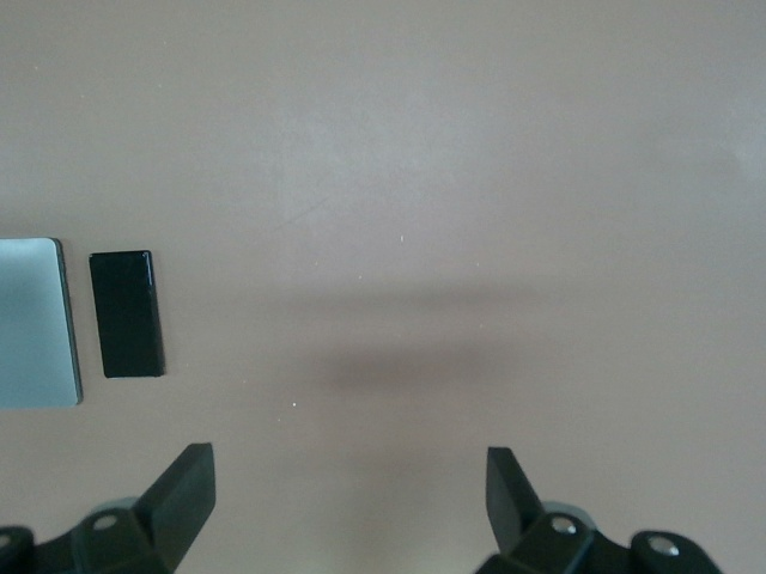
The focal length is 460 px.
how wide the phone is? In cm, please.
7.5 cm
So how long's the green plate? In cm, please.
Green plate not visible
